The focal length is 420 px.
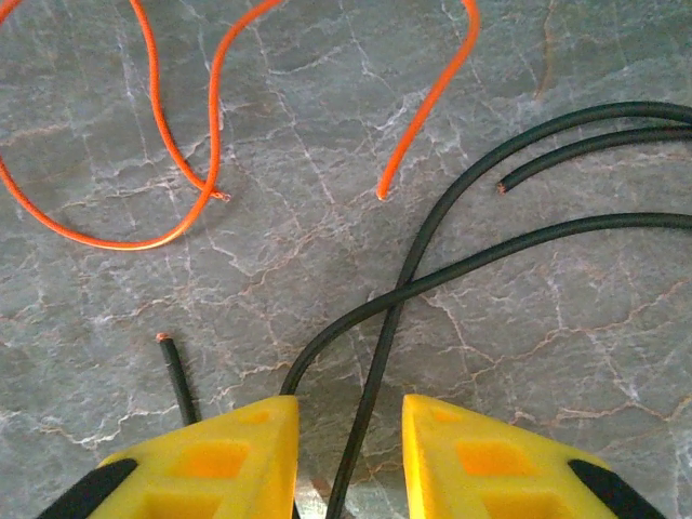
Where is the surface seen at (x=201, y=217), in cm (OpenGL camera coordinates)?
(-3.7, 1.0, -10.6)

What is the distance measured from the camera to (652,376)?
9.6 centimetres

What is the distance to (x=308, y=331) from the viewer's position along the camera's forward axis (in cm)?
10.3

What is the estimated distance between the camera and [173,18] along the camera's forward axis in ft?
0.35

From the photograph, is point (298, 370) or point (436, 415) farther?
point (298, 370)

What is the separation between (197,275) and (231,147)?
33mm

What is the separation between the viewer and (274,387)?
104 millimetres

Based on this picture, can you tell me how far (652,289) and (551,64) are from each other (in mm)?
57

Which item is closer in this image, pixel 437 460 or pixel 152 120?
pixel 437 460

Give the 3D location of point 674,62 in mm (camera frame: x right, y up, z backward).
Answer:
(74, 44, -96)

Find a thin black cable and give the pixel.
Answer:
(400, 290)

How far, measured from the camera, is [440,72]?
10.1cm

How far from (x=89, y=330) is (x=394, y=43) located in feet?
0.35

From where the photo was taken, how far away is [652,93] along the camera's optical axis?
96 mm

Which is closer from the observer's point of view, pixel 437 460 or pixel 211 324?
pixel 437 460

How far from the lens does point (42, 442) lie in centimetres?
11.0

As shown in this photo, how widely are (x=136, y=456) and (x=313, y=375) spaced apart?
45mm

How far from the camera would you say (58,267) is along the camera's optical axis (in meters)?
0.11
